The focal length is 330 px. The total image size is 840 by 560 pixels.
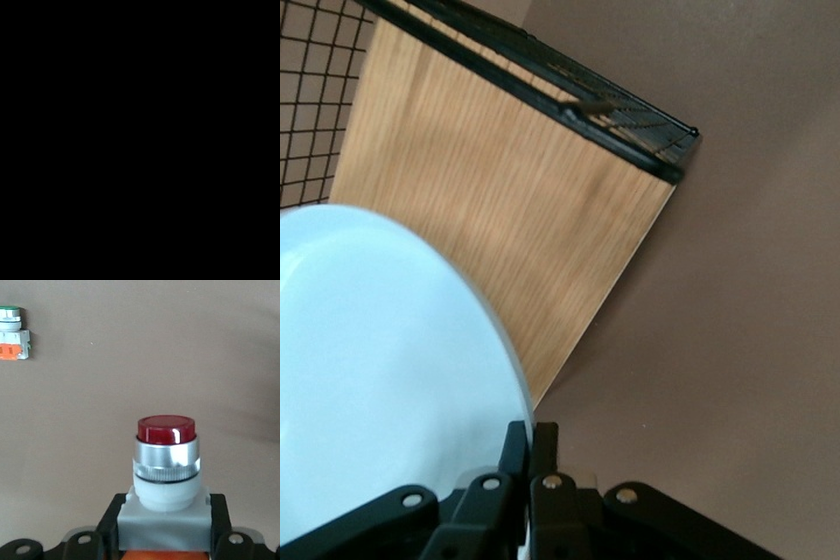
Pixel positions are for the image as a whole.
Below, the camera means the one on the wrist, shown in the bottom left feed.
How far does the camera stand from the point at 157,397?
1.498 feet

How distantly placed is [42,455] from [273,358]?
1.162 ft

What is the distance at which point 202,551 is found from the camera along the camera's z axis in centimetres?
13.3

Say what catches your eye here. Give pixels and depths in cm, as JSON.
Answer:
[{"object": "red button", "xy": [164, 462], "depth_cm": 12.7}]

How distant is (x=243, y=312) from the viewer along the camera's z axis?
1.312 ft

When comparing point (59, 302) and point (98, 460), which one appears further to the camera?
point (98, 460)

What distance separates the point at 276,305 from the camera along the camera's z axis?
1.286 ft

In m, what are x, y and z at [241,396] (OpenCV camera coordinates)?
(0.141, -0.032, 0.443)

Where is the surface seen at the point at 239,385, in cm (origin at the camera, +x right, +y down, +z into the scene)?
(13.5, -4.6, 43.8)

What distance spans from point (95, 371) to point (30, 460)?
17.0cm

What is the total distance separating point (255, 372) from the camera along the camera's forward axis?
1.403 ft

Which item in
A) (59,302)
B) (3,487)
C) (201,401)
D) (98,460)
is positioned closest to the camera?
(59,302)

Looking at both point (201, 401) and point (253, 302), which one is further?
point (201, 401)

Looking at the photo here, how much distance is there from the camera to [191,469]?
0.431ft

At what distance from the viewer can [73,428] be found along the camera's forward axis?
19.18 inches

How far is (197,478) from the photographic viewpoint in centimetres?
13.6

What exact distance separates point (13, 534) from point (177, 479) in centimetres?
51.5
